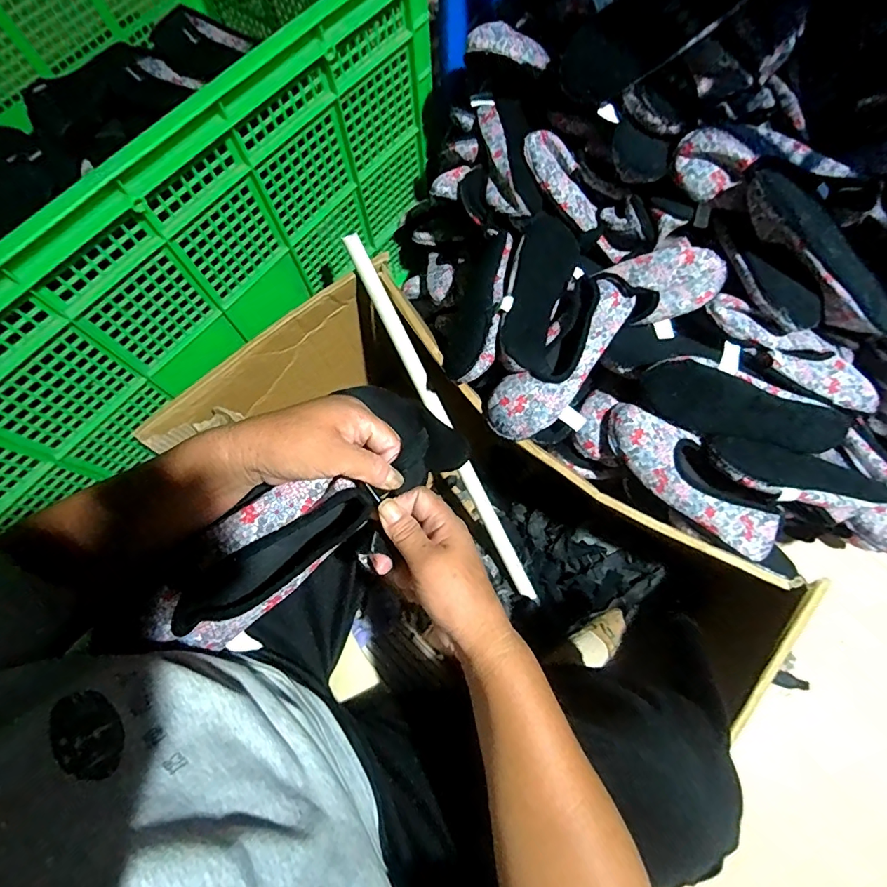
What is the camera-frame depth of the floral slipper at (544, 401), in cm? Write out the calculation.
Edges: (630, 295), (498, 435)
Actual span across the view ≈ 24.8 cm
Apparent span = √((630 − 498)² + (435 − 295)²) = 192 px
Focal length ≈ 480 px
Distance = focal length × actual span / apparent span = 480 × 24.8 / 192 = 62.0 cm
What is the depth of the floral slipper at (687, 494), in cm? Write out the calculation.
Edges: (610, 410), (771, 552)
Actual span across the view ≈ 28.0 cm
Apparent span = √((771 − 610)² + (552 − 410)²) = 215 px
Distance = focal length × actual span / apparent span = 480 × 28.0 / 215 = 62.5 cm
